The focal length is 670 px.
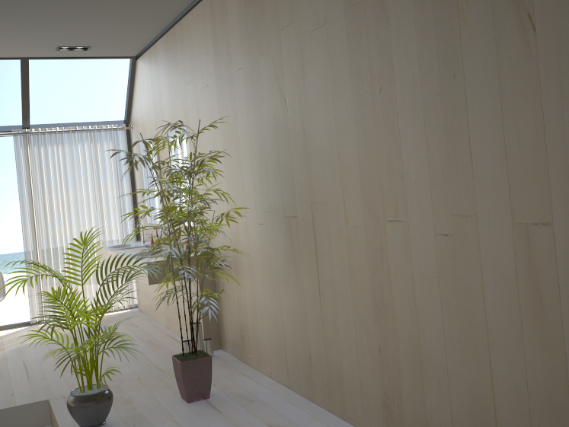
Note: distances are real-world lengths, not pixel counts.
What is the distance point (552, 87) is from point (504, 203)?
0.45m

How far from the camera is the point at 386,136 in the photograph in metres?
3.00

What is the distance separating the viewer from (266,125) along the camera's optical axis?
419cm

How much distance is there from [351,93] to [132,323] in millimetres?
4432

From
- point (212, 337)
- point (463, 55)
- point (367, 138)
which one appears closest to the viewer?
point (463, 55)

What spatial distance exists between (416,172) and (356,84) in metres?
0.60

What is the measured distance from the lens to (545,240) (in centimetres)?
222

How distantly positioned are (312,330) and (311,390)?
37 cm

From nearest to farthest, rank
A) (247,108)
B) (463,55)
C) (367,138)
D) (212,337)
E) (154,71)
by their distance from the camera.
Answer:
1. (463,55)
2. (367,138)
3. (247,108)
4. (212,337)
5. (154,71)

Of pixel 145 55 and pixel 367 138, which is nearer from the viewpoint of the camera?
pixel 367 138

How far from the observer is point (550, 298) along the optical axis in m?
2.24

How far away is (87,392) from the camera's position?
3.89m

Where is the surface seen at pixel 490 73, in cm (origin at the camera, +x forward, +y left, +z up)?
(236, -73, 50)

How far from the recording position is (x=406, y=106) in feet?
9.30

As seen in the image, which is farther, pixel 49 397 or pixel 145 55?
pixel 145 55

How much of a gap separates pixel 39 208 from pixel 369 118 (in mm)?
5122

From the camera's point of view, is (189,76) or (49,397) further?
(189,76)

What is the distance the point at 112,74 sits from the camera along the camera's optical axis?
56.5 feet

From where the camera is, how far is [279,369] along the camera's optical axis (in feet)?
14.5

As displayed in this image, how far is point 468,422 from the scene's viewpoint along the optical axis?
8.86ft

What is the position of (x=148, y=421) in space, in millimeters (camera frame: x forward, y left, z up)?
(3940, 784, -1193)

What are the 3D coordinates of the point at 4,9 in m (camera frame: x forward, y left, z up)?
(4.92, 2.07, 1.51)

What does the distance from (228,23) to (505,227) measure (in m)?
2.83
